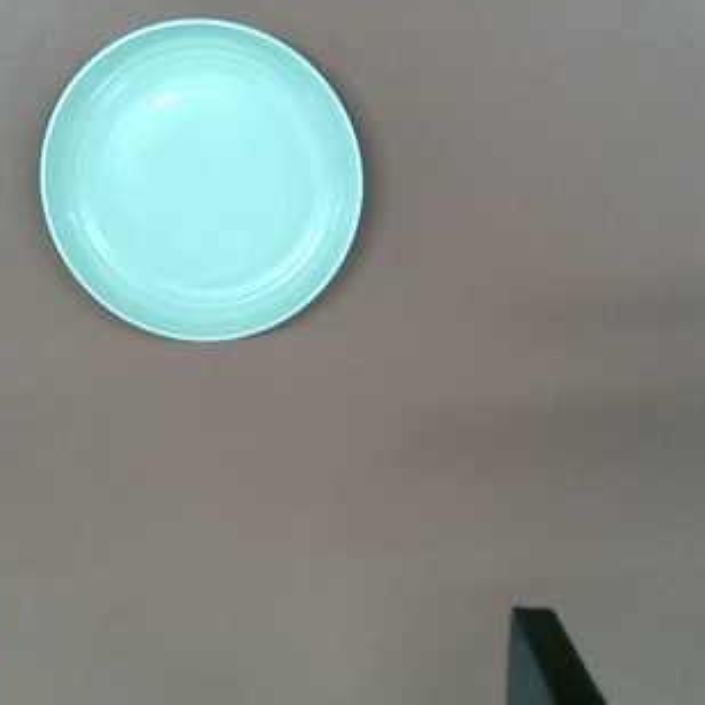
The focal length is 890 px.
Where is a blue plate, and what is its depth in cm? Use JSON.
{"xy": [201, 156], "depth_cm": 56.2}
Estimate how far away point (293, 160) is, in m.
0.562
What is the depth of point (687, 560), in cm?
63.8
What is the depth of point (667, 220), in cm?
58.0
